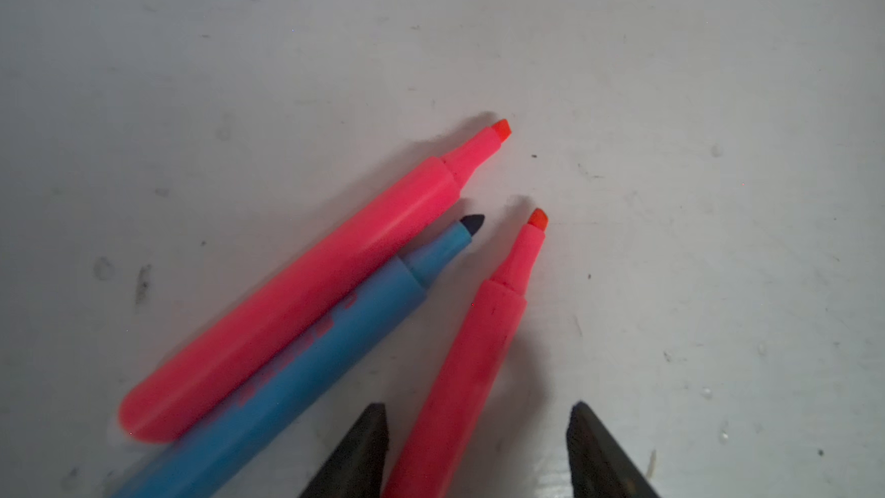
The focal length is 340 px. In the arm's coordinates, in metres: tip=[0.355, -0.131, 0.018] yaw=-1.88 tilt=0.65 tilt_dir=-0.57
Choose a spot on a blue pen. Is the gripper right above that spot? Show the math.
Blue pen: at (160, 497)
Spot straight below the gripper: (473, 421)
Error right in the image ≈ -0.071 m
Error up in the image ≈ -0.008 m
Image right, in the arm's axes = (cos(yaw), sin(yaw)) = (cos(-1.88), sin(-1.88)) = (-0.304, -0.953)
Image up, in the arm's axes = (-sin(yaw), cos(yaw)) = (0.953, -0.304)
Move = error right × image right + error up × image up = -0.071 × (-0.304, -0.953) + (-0.008) × (0.953, -0.304) = (0.014, 0.070) m
Goal = tip + move = (0.355, -0.131) + (0.014, 0.070) = (0.369, -0.061) m
Distance to move = √(0.014² + 0.070²) = 0.071 m
Lined up (within 0.02 m)? 0.071 ≥ 0.02, so no
